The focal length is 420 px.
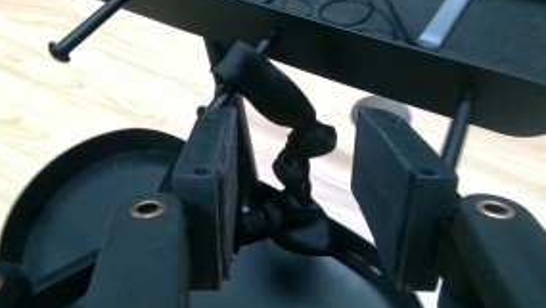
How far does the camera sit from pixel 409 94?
0.443ft

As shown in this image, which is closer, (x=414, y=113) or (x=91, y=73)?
(x=414, y=113)

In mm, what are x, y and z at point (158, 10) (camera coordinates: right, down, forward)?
(-47, -59, 165)

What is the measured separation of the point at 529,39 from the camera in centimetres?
130.1

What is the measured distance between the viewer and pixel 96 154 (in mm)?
336

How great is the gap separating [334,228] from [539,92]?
0.552 feet

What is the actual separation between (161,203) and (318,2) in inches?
61.01

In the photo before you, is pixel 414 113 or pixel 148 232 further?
pixel 414 113

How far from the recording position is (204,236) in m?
0.076

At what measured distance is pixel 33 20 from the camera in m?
0.485

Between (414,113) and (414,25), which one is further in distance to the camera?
(414,25)

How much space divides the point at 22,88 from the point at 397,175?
440 millimetres

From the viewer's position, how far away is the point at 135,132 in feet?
1.080

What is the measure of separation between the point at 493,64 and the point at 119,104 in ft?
3.948

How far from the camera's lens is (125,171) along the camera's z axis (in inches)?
13.31

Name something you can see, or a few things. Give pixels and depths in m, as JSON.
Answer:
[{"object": "black metal peg rack", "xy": [393, 66], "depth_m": 0.129}]

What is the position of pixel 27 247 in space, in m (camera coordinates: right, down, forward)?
(-0.179, 0.068, 0.302)

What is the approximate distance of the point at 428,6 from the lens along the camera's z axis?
1436 millimetres
